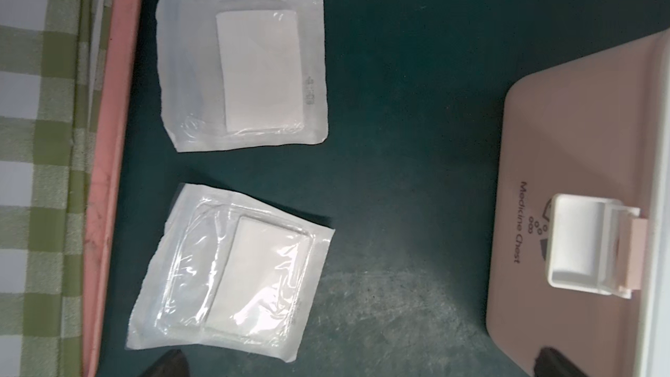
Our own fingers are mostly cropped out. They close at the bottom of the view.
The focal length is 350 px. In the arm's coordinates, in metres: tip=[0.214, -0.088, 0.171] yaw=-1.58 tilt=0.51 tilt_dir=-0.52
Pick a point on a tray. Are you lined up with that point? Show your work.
Tray: pixel (122, 87)
Where the gripper would land: (301, 245)
Gap right in the image ≈ -0.106 m
Gap up in the image ≈ 0.097 m
Image right, in the arm's axes = (cos(yaw), sin(yaw)) = (cos(-1.58), sin(-1.58)) = (-0.009, -1.000)
Image up, in the arm's axes = (-sin(yaw), cos(yaw)) = (1.000, -0.009)
Move = gap right × image right + gap up × image up = -0.106 × (-0.009, -1.000) + 0.097 × (1.000, -0.009) = (0.098, 0.105) m
New position = tip + move = (0.214, -0.088) + (0.098, 0.105) = (0.312, 0.017) m
Distance to move = √(0.098² + 0.105²) = 0.144 m
Lined up (within 0.02 m)? 0.144 ≥ 0.02, so no
